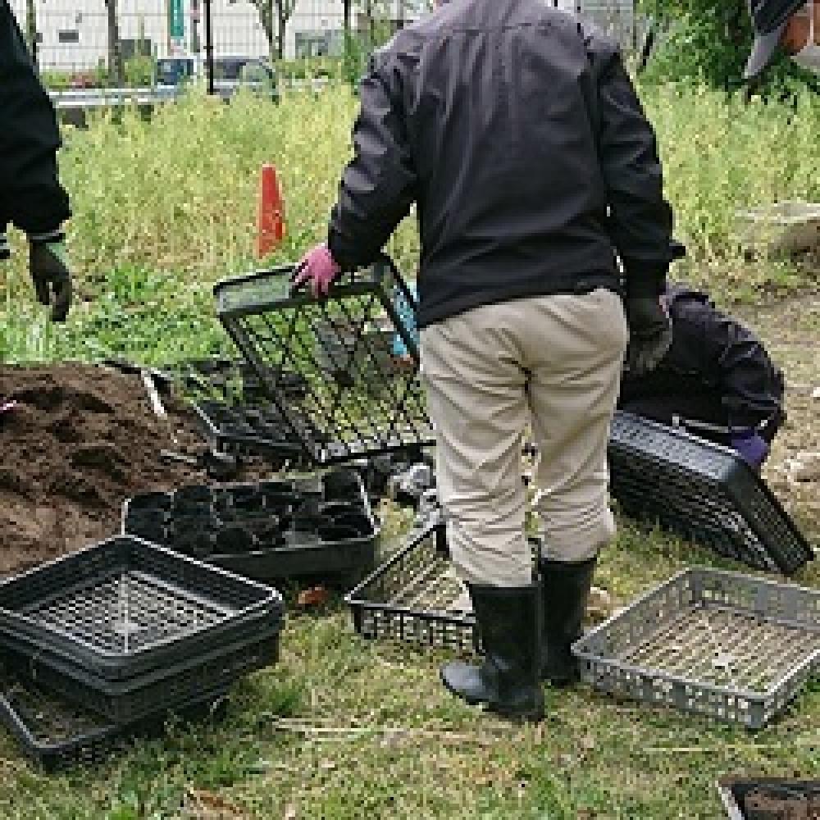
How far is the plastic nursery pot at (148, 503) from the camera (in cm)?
480.9
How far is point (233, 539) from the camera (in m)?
4.46
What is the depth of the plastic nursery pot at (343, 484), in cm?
494.1
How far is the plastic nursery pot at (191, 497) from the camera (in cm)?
480.5
